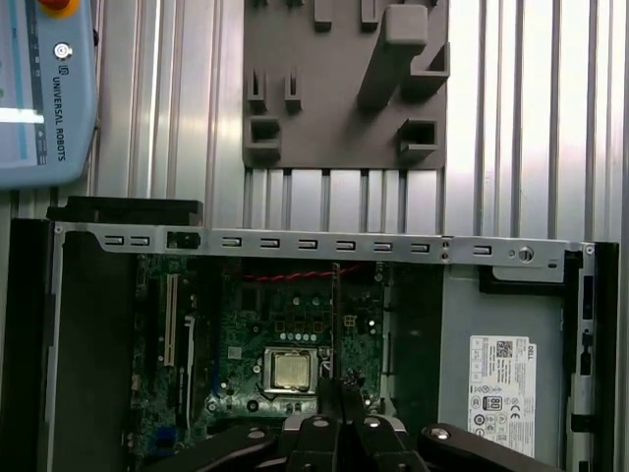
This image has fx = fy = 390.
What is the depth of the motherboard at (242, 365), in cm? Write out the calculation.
Actual size ≈ 24.3 cm
Endpoints: (133, 362), (382, 371)
Apparent size = sqrt((382 - 133)^2 + (371 - 362)^2) = 249 px
Depth = focal length * actual size / apparent size = 390 * 24.3 / 249 = 38.1 cm
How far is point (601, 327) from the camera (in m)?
0.234
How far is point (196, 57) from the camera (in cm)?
39.8
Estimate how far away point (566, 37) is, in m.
0.407
